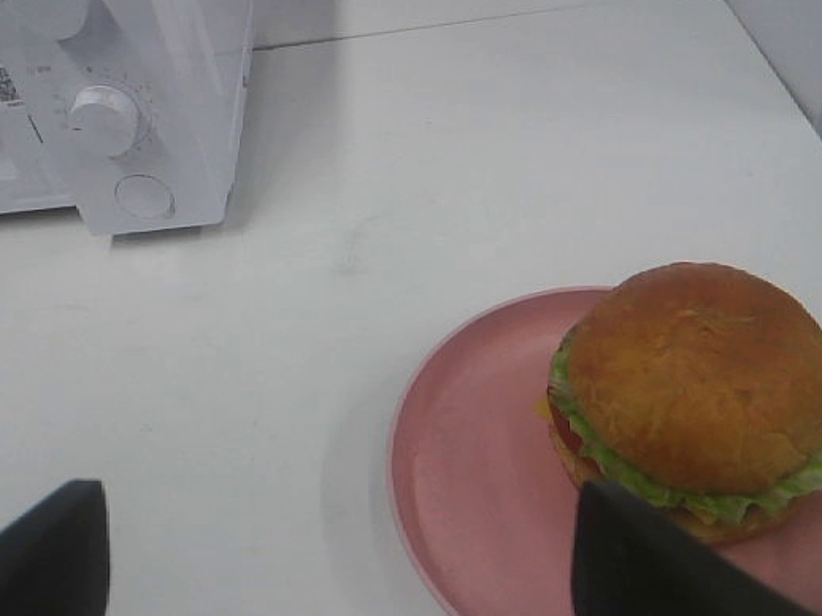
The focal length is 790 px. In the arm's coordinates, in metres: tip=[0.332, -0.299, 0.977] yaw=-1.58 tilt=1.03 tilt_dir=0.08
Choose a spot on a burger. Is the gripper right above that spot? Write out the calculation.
Burger: pixel (694, 389)
Going straight down, the gripper lands: below the image
Offset right in the image ≈ 0.117 m
Offset up in the image ≈ 0.117 m
Image right, in the arm's axes = (cos(yaw), sin(yaw)) = (cos(-1.58), sin(-1.58)) = (-0.009, -1.000)
Image up, in the arm's axes = (-sin(yaw), cos(yaw)) = (1.000, -0.009)
Move = offset right × image right + offset up × image up = 0.117 × (-0.009, -1.000) + 0.117 × (1.000, -0.009) = (0.116, -0.118) m
Goal = tip + move = (0.332, -0.299) + (0.116, -0.118) = (0.448, -0.417) m
Length of the move = √(0.116² + (-0.118)²) = 0.165 m
Lined up (within 0.02 m)? 0.165 ≥ 0.02, so no
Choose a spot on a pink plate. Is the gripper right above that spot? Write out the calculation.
Pink plate: pixel (481, 486)
Going straight down, the gripper lands: below the image
Offset right in the image ≈ 0.040 m
Offset up in the image ≈ 0.126 m
Image right, in the arm's axes = (cos(yaw), sin(yaw)) = (cos(-1.58), sin(-1.58)) = (-0.009, -1.000)
Image up, in the arm's axes = (-sin(yaw), cos(yaw)) = (1.000, -0.009)
Move = offset right × image right + offset up × image up = 0.040 × (-0.009, -1.000) + 0.126 × (1.000, -0.009) = (0.126, -0.041) m
Goal = tip + move = (0.332, -0.299) + (0.126, -0.041) = (0.458, -0.340) m
Length of the move = √(0.126² + (-0.041)²) = 0.133 m
Lined up (within 0.02 m)? 0.133 ≥ 0.02, so no
